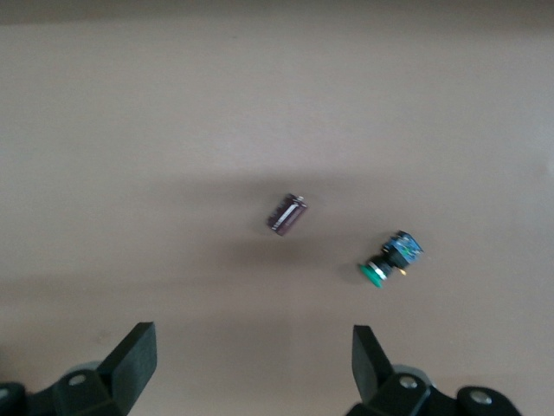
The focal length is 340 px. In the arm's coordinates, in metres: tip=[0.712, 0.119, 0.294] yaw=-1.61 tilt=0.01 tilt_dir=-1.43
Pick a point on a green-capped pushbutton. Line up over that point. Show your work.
Green-capped pushbutton: at (389, 260)
Where the gripper would land: (267, 228)
Offset right in the picture ≈ 0.161 m
Offset up in the picture ≈ -0.042 m
Picture right, in the arm's axes = (cos(yaw), sin(yaw)) = (cos(-1.61), sin(-1.61)) = (-0.039, -0.999)
Picture up, in the arm's axes = (-sin(yaw), cos(yaw)) = (0.999, -0.039)
Move = offset right · picture right + offset up · picture up = 0.161 · (-0.039, -0.999) + (-0.042) · (0.999, -0.039) = (-0.048, -0.159) m
Goal = tip + move = (0.712, 0.119) + (-0.048, -0.159) = (0.664, -0.040) m
Distance to move = √((-0.048)² + (-0.159)²) = 0.166 m
Lined up already (within 0.02 m)? 0.166 ≥ 0.02, so no
